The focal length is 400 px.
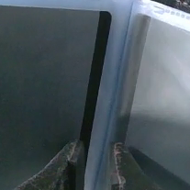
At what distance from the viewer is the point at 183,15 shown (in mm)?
129

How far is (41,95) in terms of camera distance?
5.44 inches

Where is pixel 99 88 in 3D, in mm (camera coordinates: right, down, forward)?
(2, -2, 154)

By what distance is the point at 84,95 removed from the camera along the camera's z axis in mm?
153

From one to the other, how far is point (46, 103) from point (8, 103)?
1.6 cm

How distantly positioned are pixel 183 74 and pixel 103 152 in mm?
51

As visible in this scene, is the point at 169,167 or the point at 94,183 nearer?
the point at 169,167

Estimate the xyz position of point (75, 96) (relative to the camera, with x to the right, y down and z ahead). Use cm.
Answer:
(-0.7, 0.1, 15.0)

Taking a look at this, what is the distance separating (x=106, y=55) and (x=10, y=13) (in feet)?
0.144

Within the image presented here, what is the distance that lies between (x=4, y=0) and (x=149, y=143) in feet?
0.232

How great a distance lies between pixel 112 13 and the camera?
142 millimetres

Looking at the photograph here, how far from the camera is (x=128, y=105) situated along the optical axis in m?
0.150

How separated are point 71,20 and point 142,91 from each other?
3.6 cm

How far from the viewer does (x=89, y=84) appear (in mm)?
152

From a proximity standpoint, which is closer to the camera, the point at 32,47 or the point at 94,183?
the point at 32,47

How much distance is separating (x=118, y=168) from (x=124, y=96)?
0.044 metres

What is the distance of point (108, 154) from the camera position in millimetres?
160

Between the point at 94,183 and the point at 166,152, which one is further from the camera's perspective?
the point at 94,183

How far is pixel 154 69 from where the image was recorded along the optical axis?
0.458 ft

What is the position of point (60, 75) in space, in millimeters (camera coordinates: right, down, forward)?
(-12, -7, 140)

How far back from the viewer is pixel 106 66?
15.0 cm
